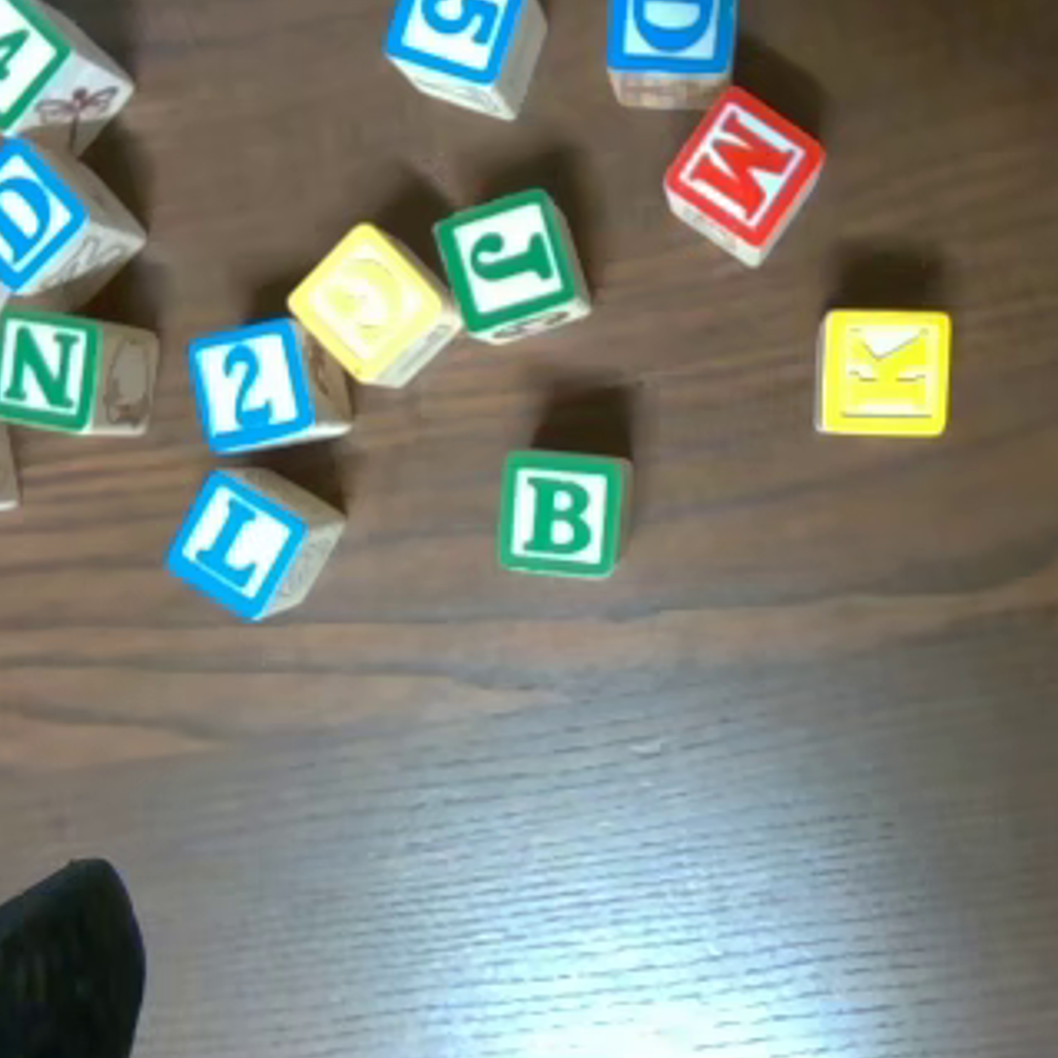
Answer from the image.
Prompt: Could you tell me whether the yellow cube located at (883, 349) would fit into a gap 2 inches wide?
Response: yes

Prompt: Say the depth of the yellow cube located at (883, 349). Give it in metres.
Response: 0.266 metres

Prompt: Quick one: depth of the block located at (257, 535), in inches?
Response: 11.1 inches

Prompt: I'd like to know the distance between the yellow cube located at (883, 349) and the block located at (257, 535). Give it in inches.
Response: 6.6 inches

